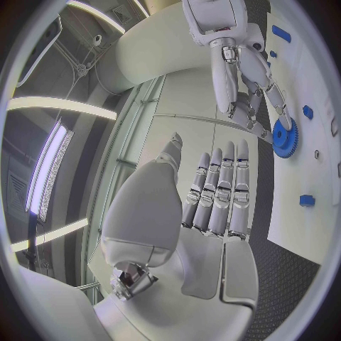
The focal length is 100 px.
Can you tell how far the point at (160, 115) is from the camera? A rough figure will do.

1.3 m.

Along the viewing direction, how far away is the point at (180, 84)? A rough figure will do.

Somewhere near 1.3 m.

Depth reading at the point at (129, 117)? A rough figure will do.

Its depth is about 1.9 m.

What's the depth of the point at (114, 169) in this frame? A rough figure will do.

About 1.8 m from the camera.

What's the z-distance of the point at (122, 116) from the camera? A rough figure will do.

1.7 m from the camera.

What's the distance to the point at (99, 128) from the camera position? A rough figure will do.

About 1.6 m.

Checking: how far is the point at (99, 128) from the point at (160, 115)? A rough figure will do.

~1.4 m

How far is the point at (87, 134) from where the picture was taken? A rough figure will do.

It's 1.4 m away.

